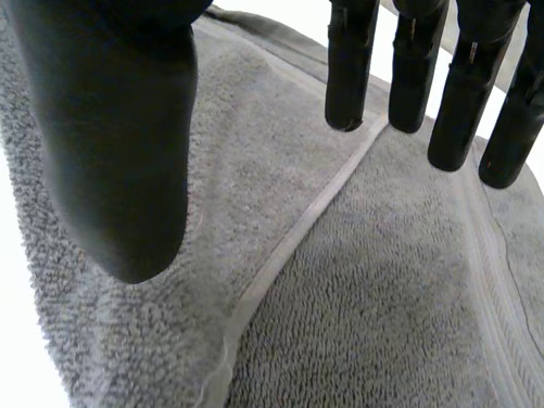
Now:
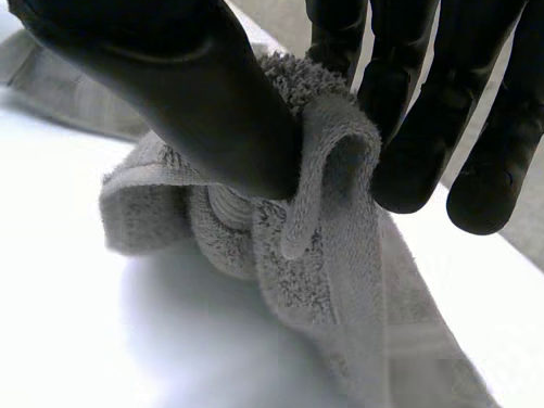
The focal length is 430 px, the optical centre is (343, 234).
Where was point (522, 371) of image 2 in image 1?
out of view
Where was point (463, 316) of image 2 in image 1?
out of view
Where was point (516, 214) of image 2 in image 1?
out of view
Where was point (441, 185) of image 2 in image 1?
out of view
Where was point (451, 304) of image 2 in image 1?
out of view
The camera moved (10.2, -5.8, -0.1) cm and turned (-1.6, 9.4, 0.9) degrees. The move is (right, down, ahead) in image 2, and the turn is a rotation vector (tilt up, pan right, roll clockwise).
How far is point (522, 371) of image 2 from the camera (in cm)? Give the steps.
Same point in image 1: out of view, so can't triangulate
Depth by eye ≈ 40.9 cm
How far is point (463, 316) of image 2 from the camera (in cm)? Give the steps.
Same point in image 1: out of view, so can't triangulate
Depth by eye ≈ 42.9 cm
